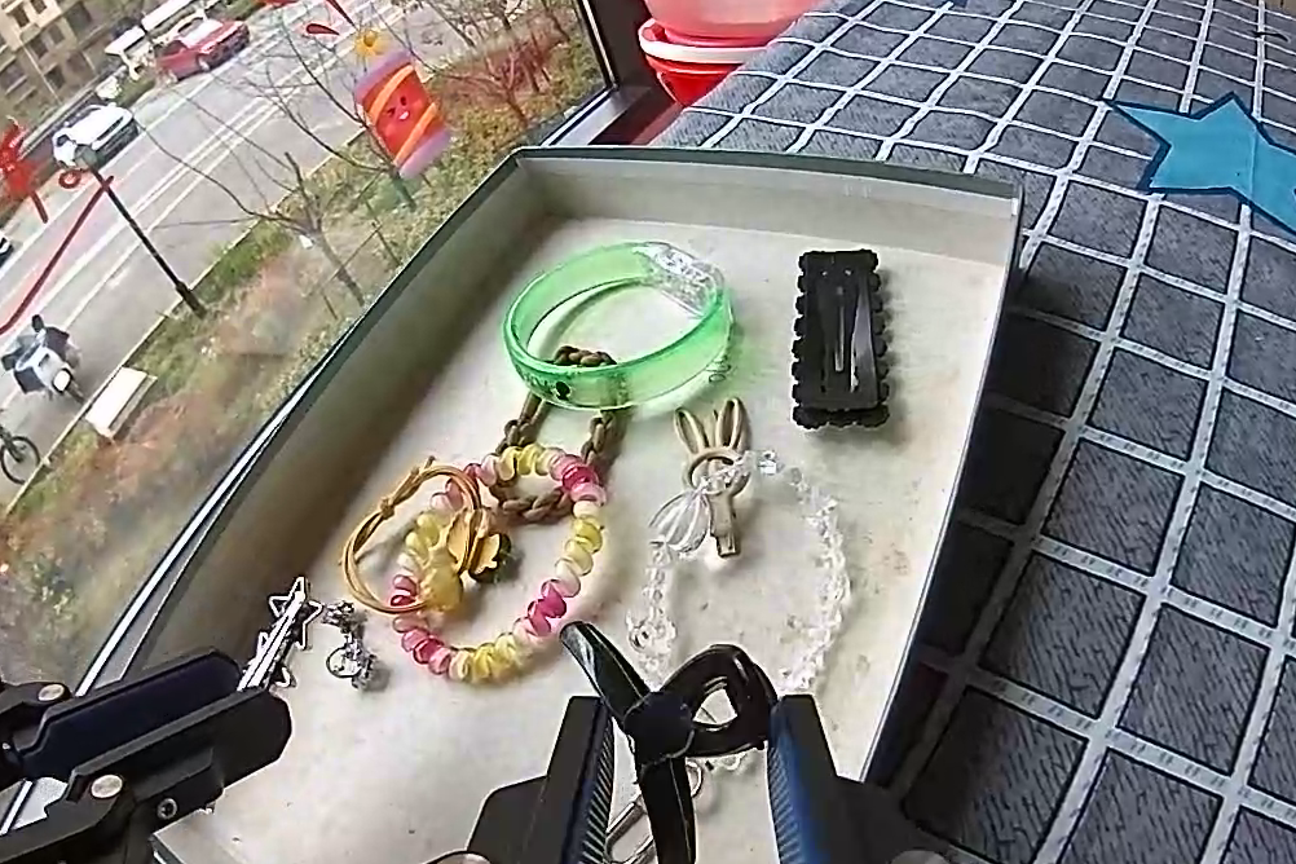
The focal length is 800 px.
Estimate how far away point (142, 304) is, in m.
0.705
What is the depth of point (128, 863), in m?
0.104
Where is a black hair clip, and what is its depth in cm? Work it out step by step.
Location: (838, 326)
Opposite edges: (794, 339), (886, 337)
Apparent size = sqrt((886 - 794)**2 + (339 - 337)**2) = 92 px
Physical size ~ 2.9 cm
Distance from the camera = focal length * physical size / apparent size = 800 * 2.9 / 92 = 25.2 cm
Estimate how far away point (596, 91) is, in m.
1.192
